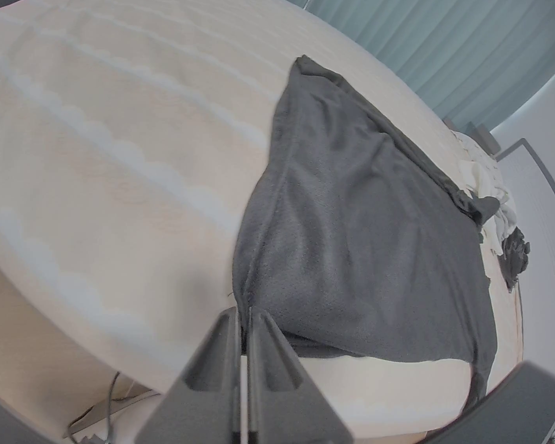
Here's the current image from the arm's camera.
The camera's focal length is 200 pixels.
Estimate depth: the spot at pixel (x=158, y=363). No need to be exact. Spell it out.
Seventy-two millimetres
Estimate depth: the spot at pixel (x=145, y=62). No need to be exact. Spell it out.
One hundred twenty-eight millimetres
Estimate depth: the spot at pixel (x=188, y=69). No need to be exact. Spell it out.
One hundred forty-eight millimetres
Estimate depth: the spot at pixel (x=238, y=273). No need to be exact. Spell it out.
One hundred one millimetres
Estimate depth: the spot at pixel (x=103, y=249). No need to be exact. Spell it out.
Seventy-four millimetres
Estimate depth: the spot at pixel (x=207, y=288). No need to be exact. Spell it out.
Ninety-three millimetres
